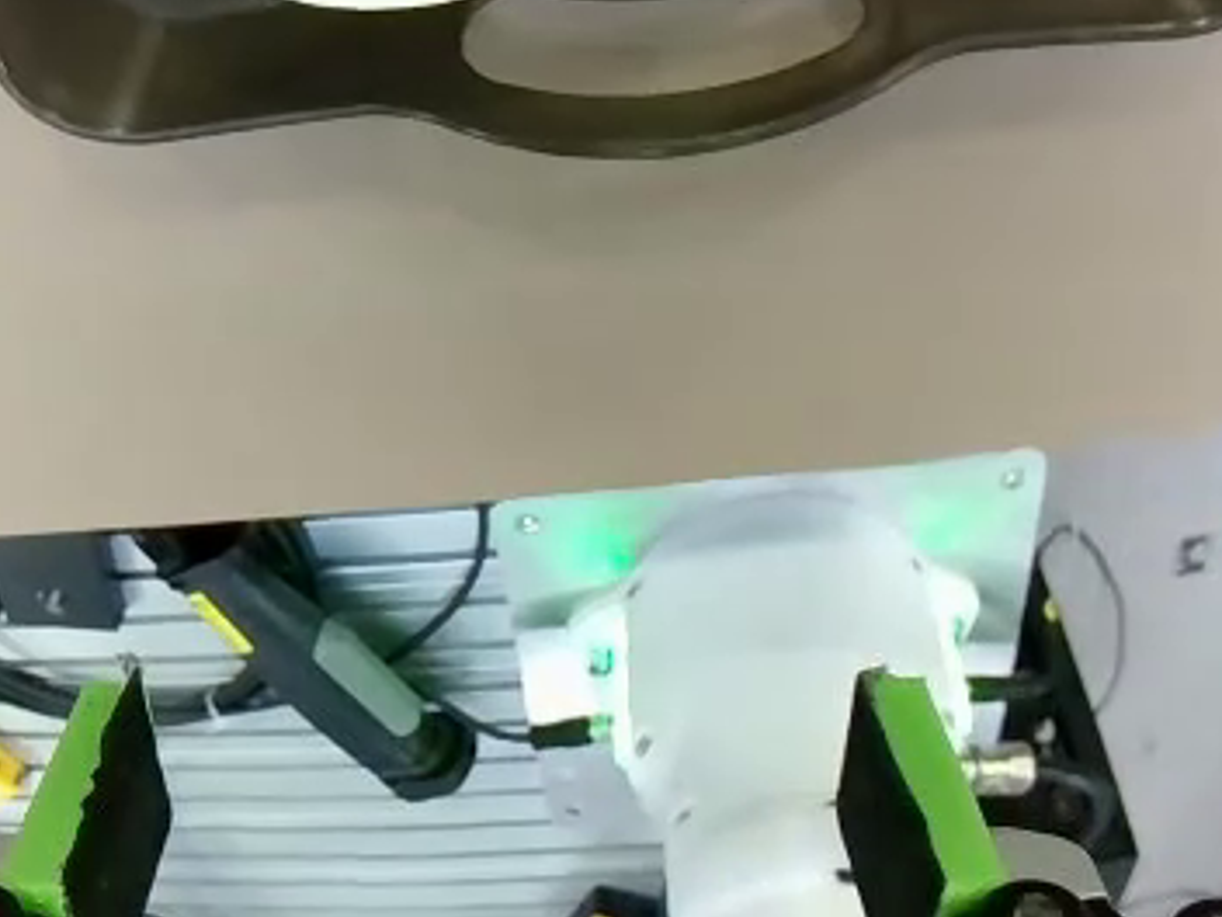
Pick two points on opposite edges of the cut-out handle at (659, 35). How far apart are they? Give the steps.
Actual size ≈ 8.5 cm
Edges: (467, 55), (864, 15)
Size in the image = sqrt((864 - 467)^2 + (55 - 15)^2) = 399 px
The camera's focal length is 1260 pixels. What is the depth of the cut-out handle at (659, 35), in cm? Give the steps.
Depth = focal length * actual size / size in the image = 1260 * 8.5 / 399 = 26.8 cm
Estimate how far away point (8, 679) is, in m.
0.627
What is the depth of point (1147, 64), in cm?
26.7
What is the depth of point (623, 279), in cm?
30.9
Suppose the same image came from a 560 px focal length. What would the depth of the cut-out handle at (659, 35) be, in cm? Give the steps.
Depth = focal length * actual size / size in the image = 560 * 8.5 / 399 = 11.9 cm
